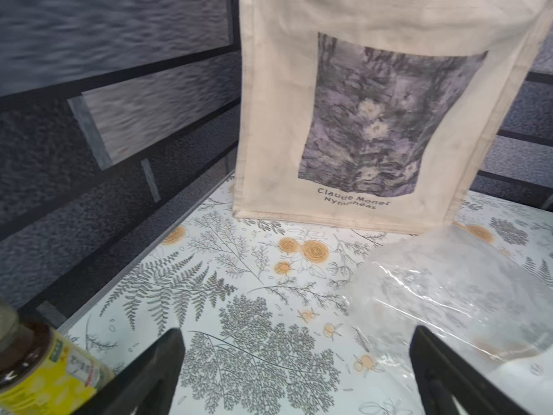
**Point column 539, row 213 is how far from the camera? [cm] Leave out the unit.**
41.2

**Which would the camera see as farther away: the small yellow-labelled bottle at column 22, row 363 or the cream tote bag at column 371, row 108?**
cream tote bag

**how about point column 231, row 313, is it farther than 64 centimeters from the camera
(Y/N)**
N

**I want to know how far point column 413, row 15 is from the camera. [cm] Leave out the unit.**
17.8

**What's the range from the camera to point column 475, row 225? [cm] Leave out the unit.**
38.5

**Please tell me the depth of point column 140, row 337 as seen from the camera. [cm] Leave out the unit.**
25.6

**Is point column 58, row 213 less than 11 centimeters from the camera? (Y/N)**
N

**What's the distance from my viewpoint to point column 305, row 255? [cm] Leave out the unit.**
33.3

